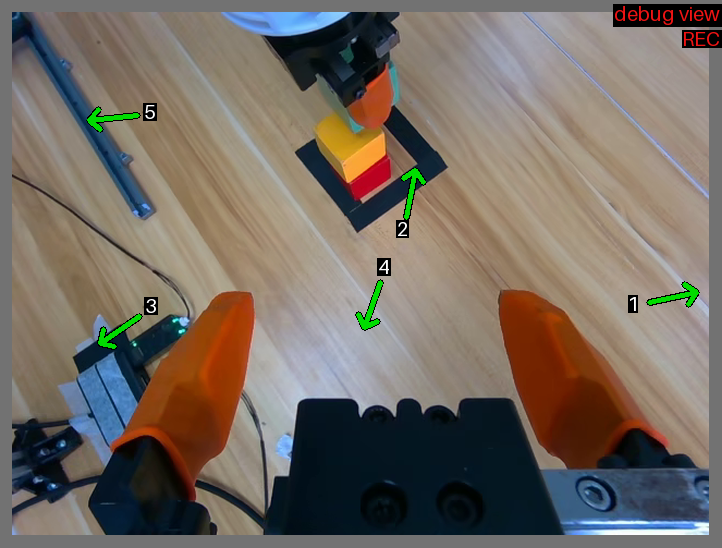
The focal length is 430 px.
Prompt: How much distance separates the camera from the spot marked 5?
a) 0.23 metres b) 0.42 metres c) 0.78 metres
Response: b

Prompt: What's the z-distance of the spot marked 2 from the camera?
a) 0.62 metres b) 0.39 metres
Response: b

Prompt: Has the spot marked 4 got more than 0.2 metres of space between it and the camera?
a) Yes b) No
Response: a

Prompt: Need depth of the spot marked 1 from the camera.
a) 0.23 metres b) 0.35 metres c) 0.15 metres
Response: b

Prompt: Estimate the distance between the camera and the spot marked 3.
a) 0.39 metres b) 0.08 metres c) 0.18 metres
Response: a

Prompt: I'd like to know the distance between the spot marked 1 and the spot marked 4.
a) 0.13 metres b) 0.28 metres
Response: b

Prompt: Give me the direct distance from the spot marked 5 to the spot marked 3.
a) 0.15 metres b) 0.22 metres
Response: b

